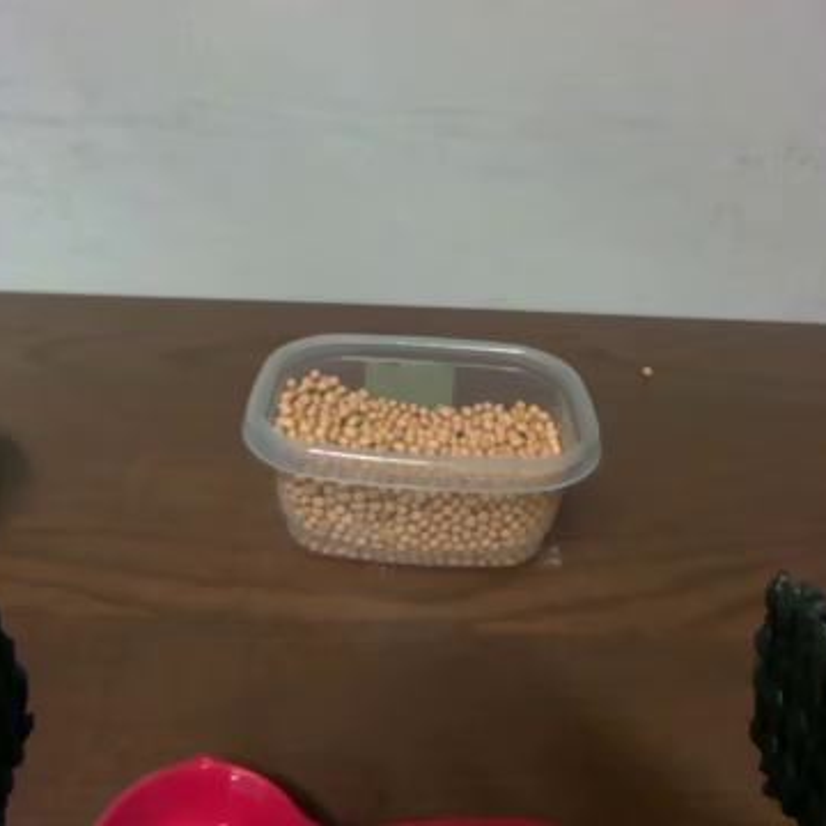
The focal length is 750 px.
Query: Horizontal and vertical move so the jaws point at the red scoop?
Result: 52 mm to the left, 128 mm down
Query: Along the gripper's pointing direction, how far is the fingertip plane from the red scoop?
Result: approx. 84 mm
